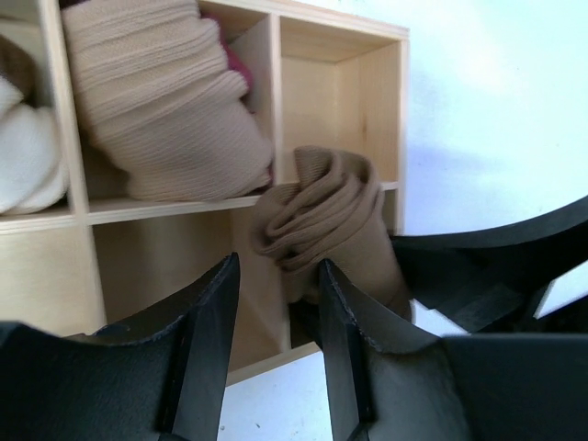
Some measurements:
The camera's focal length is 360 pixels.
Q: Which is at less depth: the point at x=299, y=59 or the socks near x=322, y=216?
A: The nearer one is the socks near x=322, y=216.
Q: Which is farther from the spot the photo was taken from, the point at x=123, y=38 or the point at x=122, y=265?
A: Looks like the point at x=122, y=265.
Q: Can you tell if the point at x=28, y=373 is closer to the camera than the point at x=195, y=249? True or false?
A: True.
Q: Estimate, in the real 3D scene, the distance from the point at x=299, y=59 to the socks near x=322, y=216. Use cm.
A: Around 11.0 cm, point to point.
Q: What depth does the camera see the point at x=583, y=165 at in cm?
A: The depth is 45.1 cm.
